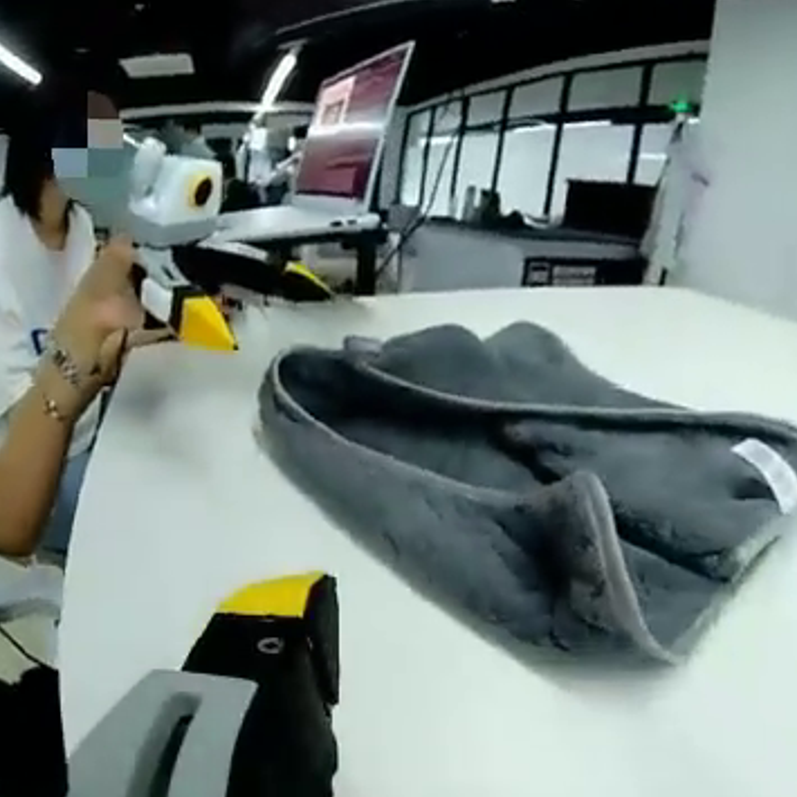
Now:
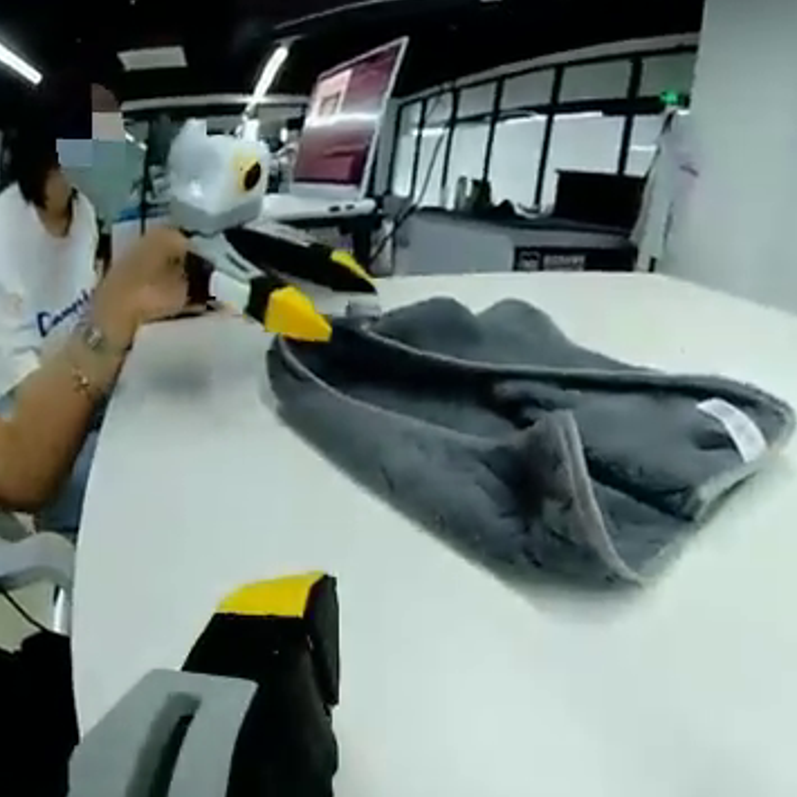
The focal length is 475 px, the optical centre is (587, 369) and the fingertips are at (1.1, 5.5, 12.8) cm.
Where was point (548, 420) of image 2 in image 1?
[572, 484]
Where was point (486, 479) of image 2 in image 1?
[502, 543]
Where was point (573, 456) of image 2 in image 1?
[603, 530]
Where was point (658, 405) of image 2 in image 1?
[687, 445]
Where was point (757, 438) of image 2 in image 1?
[794, 485]
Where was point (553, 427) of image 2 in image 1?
[579, 495]
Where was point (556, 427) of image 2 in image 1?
[583, 495]
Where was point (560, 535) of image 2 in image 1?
[590, 622]
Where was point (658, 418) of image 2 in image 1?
[688, 462]
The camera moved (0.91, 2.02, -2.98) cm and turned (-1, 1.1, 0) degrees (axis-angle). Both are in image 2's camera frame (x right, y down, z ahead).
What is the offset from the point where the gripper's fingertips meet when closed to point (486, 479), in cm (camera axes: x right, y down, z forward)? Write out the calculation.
Same point in image 1: (502, 543)
Lens distortion: too large to triangulate
Estimated depth ≈ 24.6 cm
Right of the camera ≈ -5.5 cm
Down from the camera ≈ 5.9 cm
Offset = (right, down, depth) - fingertips = (-5.5, 5.9, 24.6) - (1.1, 5.5, 12.8) = (-6.6, 0.4, 11.8) cm
If I closed now, would that point be between the fingertips? no
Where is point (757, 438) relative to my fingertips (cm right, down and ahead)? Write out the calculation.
Same point in image 1: (794, 485)
Lens distortion: too large to triangulate
Estimated depth ≈ 29.8 cm
Right of the camera ≈ 11.2 cm
Down from the camera ≈ 4.6 cm
Offset = (right, down, depth) - fingertips = (11.2, 4.6, 29.8) - (1.1, 5.5, 12.8) = (10.1, -0.9, 17.0) cm
If I closed now, would that point be between the fingertips? no
